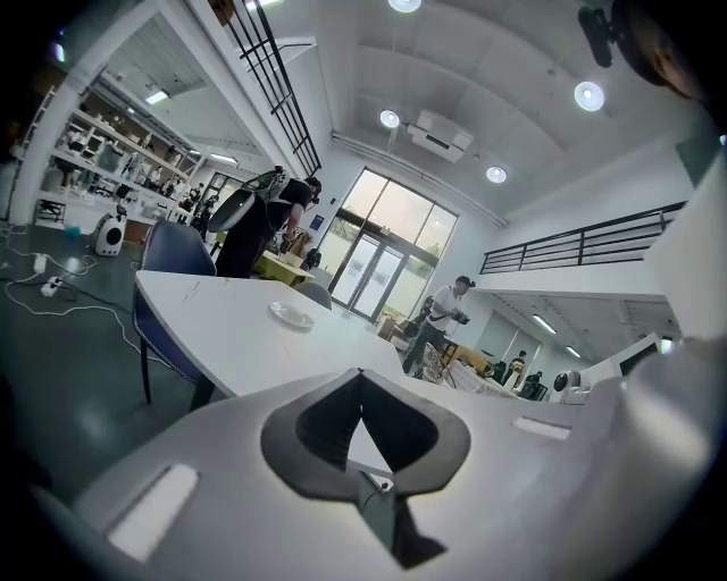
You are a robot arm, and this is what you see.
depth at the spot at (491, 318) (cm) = 460
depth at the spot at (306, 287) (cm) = 118
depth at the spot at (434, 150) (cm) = 363
